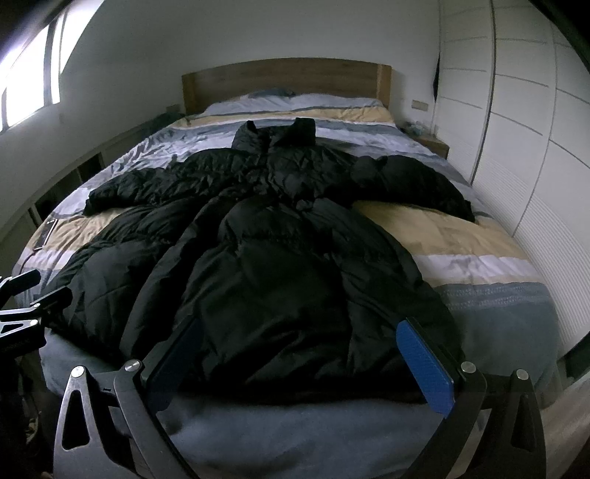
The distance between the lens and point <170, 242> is thirty centimetres.
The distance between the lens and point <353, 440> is fourteen centimetres.
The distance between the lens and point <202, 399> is seventeen centimetres.
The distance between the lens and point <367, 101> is one hundred forty-three centimetres.
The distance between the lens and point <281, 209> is thirty-six centimetres.
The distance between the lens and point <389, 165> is forty-nine centimetres.
